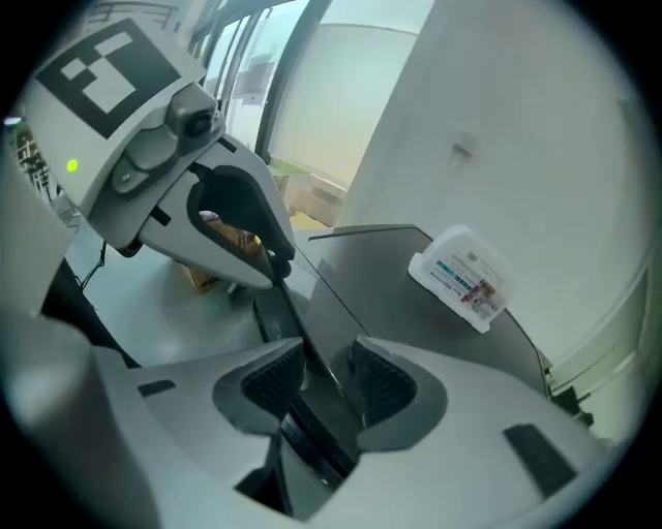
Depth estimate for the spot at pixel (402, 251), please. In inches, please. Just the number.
10.5
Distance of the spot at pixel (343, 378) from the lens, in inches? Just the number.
4.0
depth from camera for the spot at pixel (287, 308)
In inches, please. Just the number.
4.8
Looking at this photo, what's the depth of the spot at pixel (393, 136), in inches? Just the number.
20.9
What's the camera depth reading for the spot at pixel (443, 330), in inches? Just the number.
6.0
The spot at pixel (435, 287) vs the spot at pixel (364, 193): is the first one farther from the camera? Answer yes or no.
no
